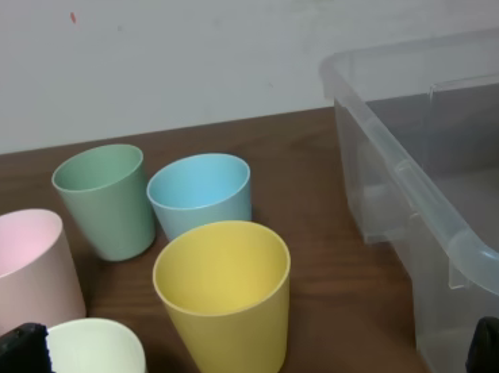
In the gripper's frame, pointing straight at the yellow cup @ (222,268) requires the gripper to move down.
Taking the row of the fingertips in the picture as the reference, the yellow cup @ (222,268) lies above it.
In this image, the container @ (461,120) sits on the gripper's right.
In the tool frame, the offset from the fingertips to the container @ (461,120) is 18.8 centimeters to the right, 4.5 centimeters down and 30.6 centimeters forward.
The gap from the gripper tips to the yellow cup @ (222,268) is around 19.1 centimeters.
